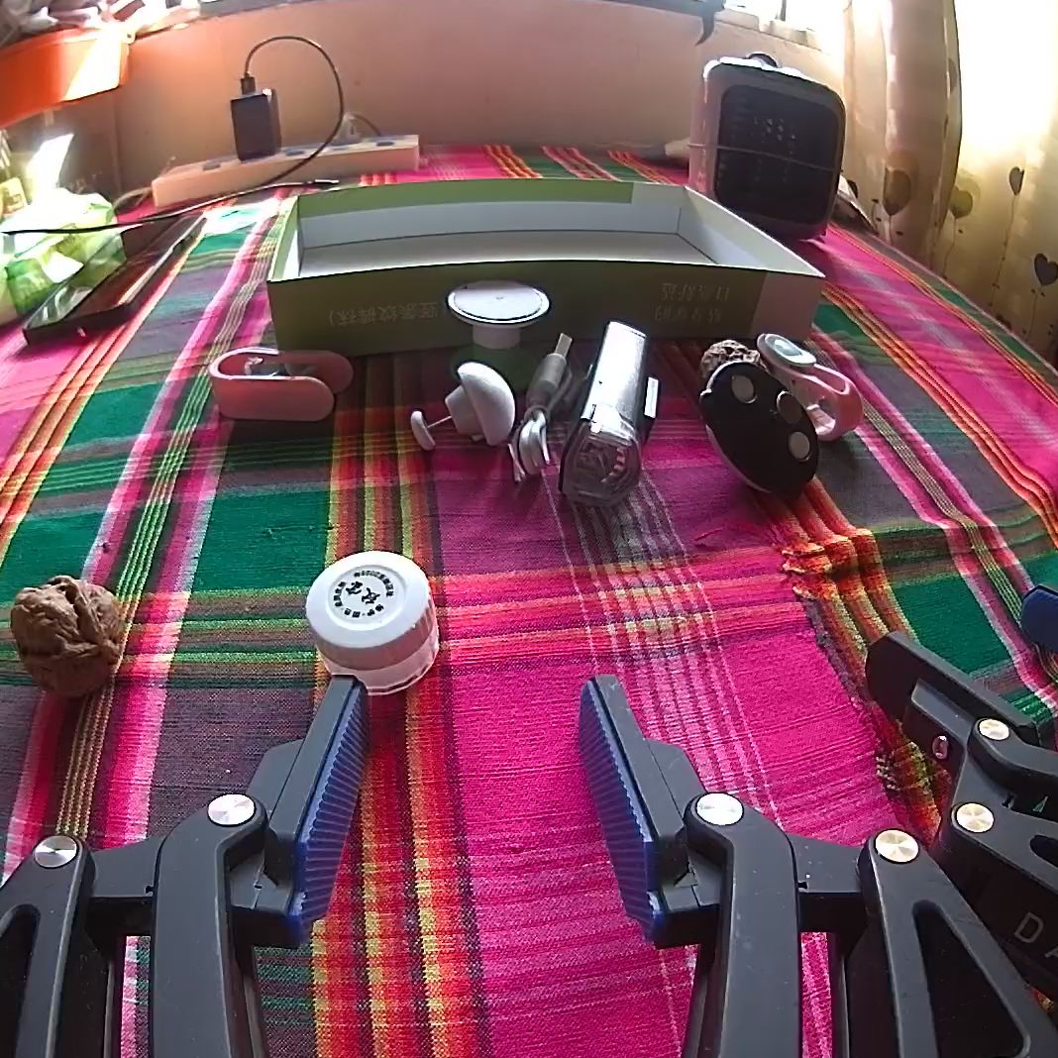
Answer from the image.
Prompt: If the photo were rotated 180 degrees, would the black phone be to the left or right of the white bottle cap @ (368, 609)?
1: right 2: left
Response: 1

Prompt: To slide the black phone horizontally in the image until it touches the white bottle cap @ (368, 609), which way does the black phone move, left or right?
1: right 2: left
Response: 1

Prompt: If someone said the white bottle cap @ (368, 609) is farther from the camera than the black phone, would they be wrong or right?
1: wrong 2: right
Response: 1

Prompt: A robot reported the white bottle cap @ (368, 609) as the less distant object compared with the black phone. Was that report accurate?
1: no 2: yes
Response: 2

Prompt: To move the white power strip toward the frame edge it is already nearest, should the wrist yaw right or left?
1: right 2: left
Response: 1

